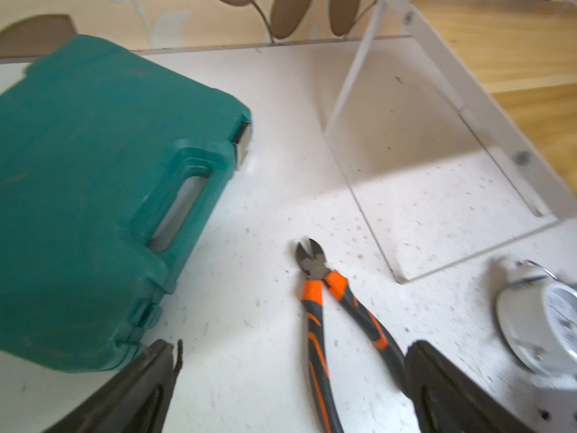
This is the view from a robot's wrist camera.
how far ahead along the gripper direction is the round white twin-bell alarm clock
Give it in metres. No need to be exact.

0.09 m.

The round white twin-bell alarm clock, relative to the gripper: left side or right side?

Right.

